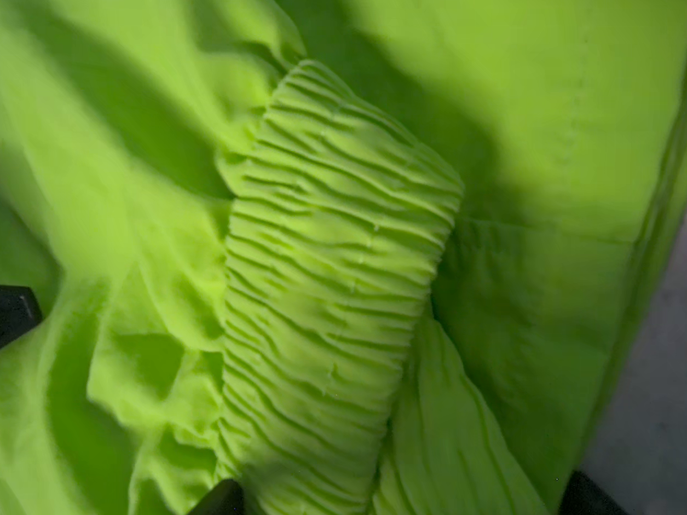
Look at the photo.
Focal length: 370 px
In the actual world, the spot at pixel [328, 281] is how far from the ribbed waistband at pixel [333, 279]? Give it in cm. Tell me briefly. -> That's roughly 0.1 centimetres.
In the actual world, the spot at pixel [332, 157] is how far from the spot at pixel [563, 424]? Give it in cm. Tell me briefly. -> That's roughly 7.8 centimetres.
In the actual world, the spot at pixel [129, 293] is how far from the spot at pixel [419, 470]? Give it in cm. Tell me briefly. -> That's roughly 10.9 centimetres.
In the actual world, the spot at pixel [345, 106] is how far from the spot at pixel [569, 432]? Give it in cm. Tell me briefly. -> That's roughly 8.6 centimetres.
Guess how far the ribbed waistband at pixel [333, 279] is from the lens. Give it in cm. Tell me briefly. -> That's 8.0 centimetres.
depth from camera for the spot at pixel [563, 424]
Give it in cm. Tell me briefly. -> Roughly 7.9 centimetres from the viewpoint.
